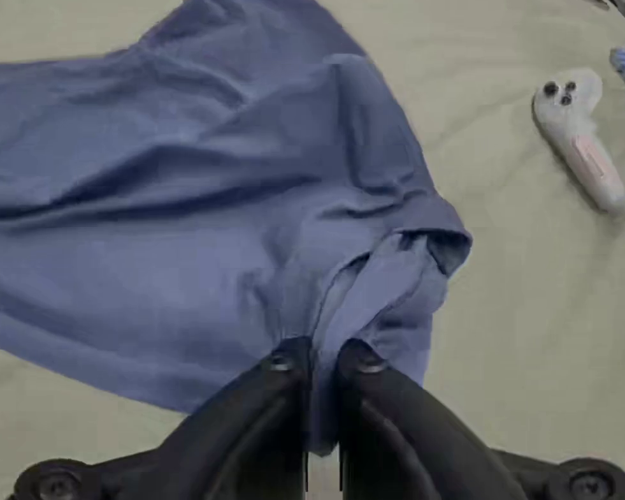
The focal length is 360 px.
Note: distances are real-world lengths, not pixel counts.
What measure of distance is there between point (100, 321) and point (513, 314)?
22.9 cm

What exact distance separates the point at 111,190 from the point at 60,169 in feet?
0.15

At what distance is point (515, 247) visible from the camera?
21.2cm

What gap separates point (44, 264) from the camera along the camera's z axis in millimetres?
174

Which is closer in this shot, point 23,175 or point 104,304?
point 104,304

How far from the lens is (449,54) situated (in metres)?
0.29

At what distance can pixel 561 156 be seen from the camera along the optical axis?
246 mm

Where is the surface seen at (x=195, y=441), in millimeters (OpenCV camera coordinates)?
(-25, 42, 69)

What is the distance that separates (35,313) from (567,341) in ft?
1.02

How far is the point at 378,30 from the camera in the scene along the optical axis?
0.986 feet

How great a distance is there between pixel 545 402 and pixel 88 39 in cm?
48.7

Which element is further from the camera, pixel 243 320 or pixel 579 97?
pixel 579 97

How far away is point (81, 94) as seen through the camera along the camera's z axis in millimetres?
223

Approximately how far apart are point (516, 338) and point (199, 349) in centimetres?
17.3

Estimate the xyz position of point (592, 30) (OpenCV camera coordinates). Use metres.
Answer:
(0.433, -0.314, 0.369)

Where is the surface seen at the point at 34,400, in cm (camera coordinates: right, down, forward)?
(-15.9, 9.5, 16.1)

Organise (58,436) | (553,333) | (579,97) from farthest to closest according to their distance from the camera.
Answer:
(579,97) > (553,333) > (58,436)

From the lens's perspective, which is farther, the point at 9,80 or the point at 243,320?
the point at 9,80

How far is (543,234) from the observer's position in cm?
21.6

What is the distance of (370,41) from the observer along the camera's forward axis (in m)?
0.29

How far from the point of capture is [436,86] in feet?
0.88

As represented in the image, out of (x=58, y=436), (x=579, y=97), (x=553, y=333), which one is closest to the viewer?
(x=58, y=436)

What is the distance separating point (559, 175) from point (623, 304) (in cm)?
11.2
